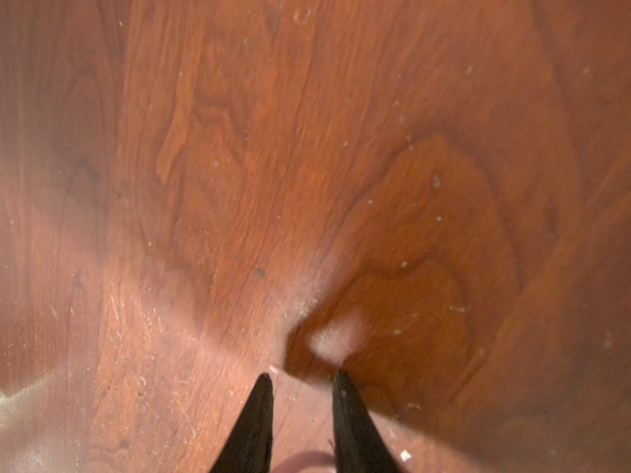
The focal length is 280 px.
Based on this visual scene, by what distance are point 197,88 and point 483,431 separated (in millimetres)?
135

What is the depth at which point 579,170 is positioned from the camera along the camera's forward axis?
0.064 meters

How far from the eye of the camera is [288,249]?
0.303 ft

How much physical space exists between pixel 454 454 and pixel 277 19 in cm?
13.4

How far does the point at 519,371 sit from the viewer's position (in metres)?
0.078

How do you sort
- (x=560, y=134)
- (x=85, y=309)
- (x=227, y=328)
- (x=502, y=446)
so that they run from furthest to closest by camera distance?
(x=85, y=309), (x=227, y=328), (x=502, y=446), (x=560, y=134)

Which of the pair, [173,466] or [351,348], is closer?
[351,348]

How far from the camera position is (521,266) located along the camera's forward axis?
0.072 meters

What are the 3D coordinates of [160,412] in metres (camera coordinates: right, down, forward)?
(-0.079, 0.084, 0.138)

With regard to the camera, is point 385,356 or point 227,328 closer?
point 385,356

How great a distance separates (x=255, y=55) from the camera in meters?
0.082

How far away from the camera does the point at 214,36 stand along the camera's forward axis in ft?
0.277

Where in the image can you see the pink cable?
[299,461]

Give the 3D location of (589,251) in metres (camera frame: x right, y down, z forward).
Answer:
(0.063, 0.003, 0.067)

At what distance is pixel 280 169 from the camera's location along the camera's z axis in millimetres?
87

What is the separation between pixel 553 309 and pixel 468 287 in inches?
0.75

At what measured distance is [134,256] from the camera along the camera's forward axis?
0.390 feet

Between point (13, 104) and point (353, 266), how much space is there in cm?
17.6
